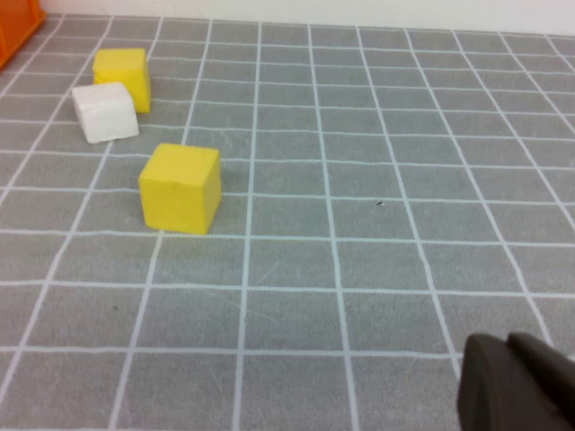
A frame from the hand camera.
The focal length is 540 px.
distance the yellow cube at (x=181, y=188) to pixel (x=377, y=22) = 36.2 cm
pixel (x=168, y=122) vs the yellow cube at (x=181, y=188) depth delta = 11.2 cm
camera proximity pixel (x=268, y=77) vs pixel (x=331, y=397) = pixel (x=331, y=397)
sensor-to-pixel (x=158, y=393) distance = 22.9 cm
